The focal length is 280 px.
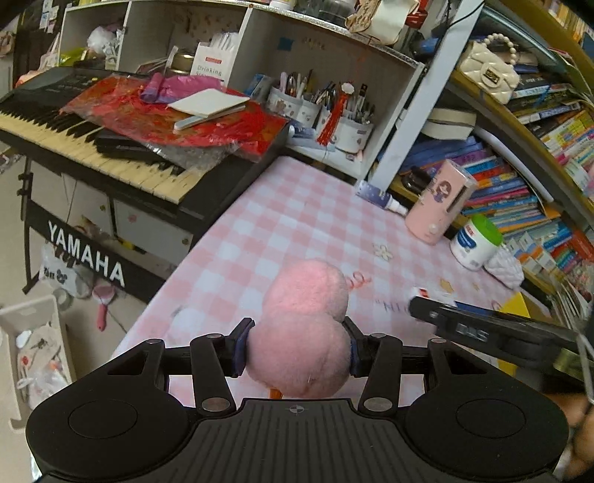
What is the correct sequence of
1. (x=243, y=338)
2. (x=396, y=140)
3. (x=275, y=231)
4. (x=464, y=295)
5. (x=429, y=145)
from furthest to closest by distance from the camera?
(x=429, y=145) → (x=396, y=140) → (x=464, y=295) → (x=275, y=231) → (x=243, y=338)

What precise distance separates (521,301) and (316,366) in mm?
356

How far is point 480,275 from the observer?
1.764 feet

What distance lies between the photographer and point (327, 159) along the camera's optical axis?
2.106ft

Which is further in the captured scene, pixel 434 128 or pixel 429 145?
pixel 429 145

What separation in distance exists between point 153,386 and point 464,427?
3.13 inches

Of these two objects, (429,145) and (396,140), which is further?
(429,145)

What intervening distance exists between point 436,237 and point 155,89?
643 millimetres

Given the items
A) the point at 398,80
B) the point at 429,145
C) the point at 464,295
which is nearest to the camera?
the point at 464,295

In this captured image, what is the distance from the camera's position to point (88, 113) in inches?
13.73

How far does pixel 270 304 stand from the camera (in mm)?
136

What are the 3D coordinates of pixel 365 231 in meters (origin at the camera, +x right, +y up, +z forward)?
(0.116, 0.043, 0.471)

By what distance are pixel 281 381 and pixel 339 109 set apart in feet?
1.687

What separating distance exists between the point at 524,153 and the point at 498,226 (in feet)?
0.726

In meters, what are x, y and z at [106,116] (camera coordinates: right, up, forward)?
(-0.331, 0.241, 0.348)

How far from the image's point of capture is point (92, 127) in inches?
15.04

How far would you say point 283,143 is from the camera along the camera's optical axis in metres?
0.571

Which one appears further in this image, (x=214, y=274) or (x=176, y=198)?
(x=176, y=198)

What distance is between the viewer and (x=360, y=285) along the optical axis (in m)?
0.373

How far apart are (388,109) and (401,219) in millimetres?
306

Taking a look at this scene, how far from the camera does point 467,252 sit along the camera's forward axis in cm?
50.9

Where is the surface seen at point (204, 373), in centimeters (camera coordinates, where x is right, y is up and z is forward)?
(-2.8, -3.5, 7.4)

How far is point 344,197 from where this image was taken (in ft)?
1.743
